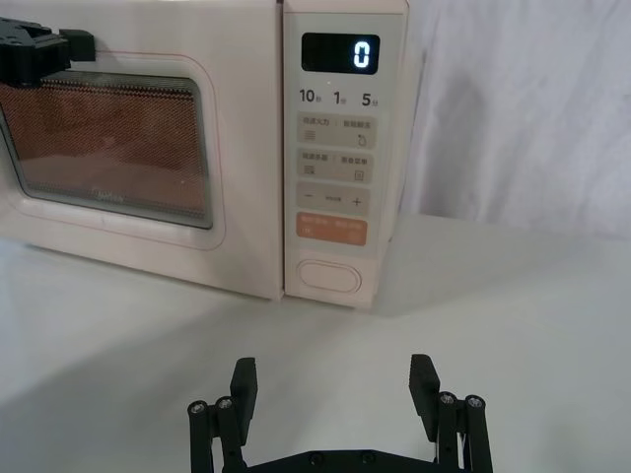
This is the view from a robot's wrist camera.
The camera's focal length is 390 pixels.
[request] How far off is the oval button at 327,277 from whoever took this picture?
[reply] 13.5 inches
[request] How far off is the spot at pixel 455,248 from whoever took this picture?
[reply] 18.8 inches
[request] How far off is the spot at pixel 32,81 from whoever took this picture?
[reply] 9.6 inches
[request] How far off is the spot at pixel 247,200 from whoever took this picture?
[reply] 13.0 inches
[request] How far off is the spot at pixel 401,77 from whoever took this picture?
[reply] 10.3 inches
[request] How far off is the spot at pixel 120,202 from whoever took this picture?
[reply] 14.8 inches
